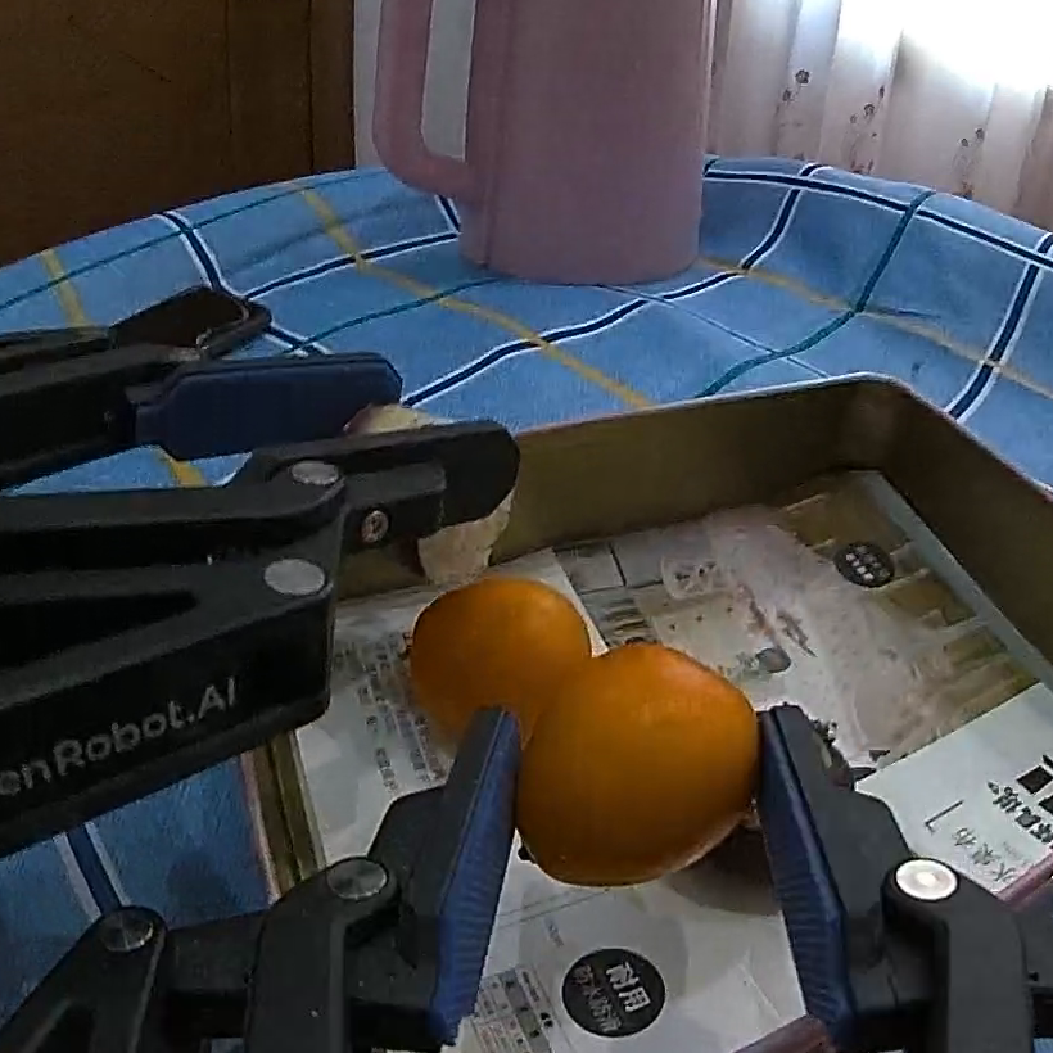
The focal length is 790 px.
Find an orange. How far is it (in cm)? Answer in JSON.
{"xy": [640, 762], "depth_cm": 10.4}
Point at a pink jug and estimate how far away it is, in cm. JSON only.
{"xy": [575, 182], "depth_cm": 37.5}
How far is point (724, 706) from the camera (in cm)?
11.0
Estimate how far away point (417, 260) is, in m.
0.417
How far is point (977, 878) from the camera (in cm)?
14.7
